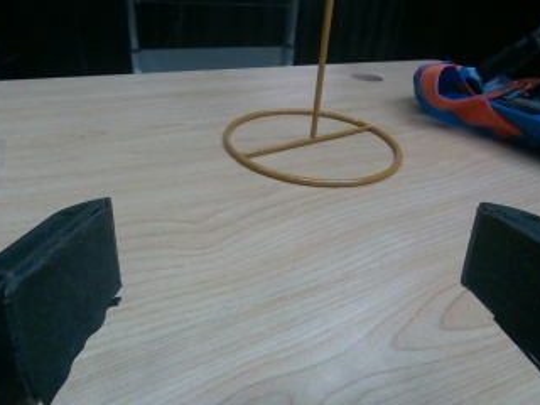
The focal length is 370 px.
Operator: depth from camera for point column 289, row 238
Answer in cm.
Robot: about 22.0 centimetres
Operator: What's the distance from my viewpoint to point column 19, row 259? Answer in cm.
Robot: about 6.0 centimetres
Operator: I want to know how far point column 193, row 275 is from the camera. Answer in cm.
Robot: about 18.8 centimetres
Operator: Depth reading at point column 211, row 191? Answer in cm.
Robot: about 25.7 centimetres
